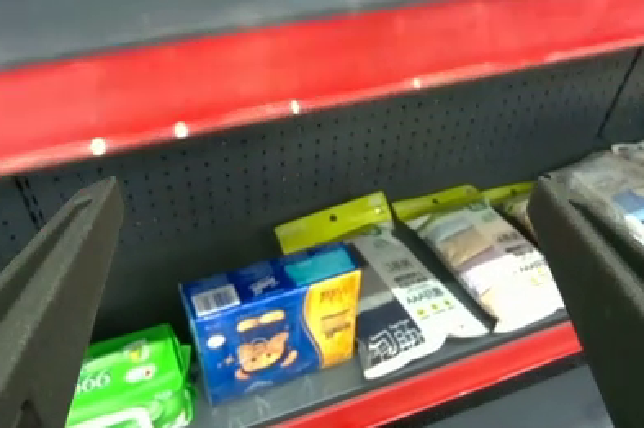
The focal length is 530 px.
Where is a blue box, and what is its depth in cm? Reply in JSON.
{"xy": [273, 309], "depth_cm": 47.9}
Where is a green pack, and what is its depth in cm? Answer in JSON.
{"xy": [134, 399], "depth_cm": 46.0}
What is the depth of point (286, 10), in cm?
24.7
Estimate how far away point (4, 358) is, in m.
0.079
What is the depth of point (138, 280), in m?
0.685
